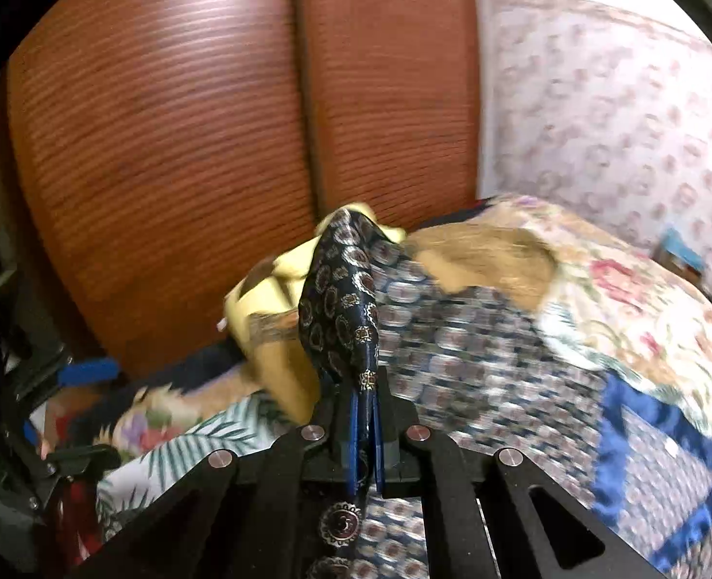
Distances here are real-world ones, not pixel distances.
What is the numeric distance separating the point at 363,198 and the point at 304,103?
316mm

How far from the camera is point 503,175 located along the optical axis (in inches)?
71.90

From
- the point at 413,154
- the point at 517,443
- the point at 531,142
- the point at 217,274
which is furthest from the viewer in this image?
the point at 531,142

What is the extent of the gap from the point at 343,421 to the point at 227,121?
0.663m

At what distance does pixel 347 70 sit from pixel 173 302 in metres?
0.707

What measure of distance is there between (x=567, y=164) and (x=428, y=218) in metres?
1.220

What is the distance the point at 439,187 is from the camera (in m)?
1.011

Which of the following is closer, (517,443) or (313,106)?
(517,443)

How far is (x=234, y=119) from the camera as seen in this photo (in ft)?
1.777

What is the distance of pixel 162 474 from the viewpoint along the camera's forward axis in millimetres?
173

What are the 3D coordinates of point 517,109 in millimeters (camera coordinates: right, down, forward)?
(1038, -1186, 1494)

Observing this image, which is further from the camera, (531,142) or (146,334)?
(531,142)

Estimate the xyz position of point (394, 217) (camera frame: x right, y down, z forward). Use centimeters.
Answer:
(11.9, -22.7, 92.8)

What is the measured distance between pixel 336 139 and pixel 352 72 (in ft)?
0.614

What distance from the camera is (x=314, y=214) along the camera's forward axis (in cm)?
78.8

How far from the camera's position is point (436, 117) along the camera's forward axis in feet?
2.774

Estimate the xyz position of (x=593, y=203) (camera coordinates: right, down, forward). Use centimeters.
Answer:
(144.6, -54.1, 136.0)

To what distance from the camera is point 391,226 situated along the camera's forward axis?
0.936m

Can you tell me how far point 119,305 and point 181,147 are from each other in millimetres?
385

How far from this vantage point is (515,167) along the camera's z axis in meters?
1.722

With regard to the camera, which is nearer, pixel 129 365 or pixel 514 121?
pixel 129 365

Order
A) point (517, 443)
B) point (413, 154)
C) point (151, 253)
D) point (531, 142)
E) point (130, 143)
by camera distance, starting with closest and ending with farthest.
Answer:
point (517, 443) → point (130, 143) → point (151, 253) → point (413, 154) → point (531, 142)

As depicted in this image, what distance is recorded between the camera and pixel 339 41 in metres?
0.533
